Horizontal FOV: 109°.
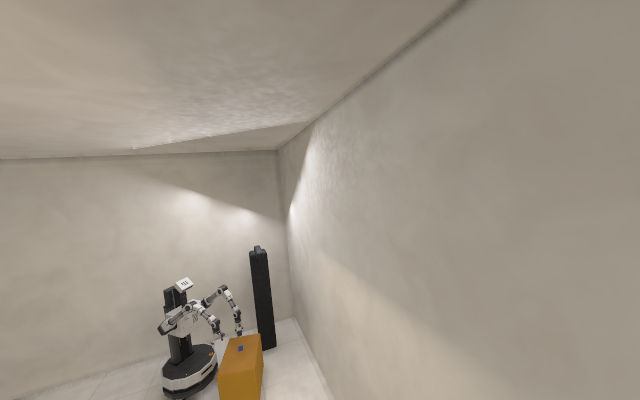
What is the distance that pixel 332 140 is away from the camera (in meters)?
1.703

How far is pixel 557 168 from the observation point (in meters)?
0.553

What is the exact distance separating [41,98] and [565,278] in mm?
2142

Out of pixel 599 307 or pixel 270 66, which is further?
pixel 270 66

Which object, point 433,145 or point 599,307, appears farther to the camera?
point 433,145

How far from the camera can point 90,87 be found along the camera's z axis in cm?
106.2

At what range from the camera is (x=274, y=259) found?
3.629 metres

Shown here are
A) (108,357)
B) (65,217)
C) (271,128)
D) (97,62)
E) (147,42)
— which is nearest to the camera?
(147,42)

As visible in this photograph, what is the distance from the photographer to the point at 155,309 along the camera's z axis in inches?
121.88

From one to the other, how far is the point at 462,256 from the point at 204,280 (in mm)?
3400

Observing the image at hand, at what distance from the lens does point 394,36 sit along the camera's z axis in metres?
0.868

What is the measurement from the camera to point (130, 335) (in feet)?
9.881

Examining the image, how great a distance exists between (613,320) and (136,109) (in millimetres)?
2092

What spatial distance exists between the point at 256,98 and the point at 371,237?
3.479 ft

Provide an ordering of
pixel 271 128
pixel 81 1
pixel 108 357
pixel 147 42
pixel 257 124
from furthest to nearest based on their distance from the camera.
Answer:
1. pixel 108 357
2. pixel 271 128
3. pixel 257 124
4. pixel 147 42
5. pixel 81 1

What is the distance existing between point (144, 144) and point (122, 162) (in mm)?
838

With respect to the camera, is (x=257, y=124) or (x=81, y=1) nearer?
(x=81, y=1)

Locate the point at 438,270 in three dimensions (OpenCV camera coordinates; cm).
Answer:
(46.9, 27.9, 92.0)

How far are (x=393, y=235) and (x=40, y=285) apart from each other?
3.976 metres

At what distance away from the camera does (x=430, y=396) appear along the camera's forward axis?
104.2 centimetres

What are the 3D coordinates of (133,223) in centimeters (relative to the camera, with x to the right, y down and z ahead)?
(-237.4, 29.9, 296.0)

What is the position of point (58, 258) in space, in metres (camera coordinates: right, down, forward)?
(-3.060, 0.685, 2.721)

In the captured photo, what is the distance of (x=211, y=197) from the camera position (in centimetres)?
326.5
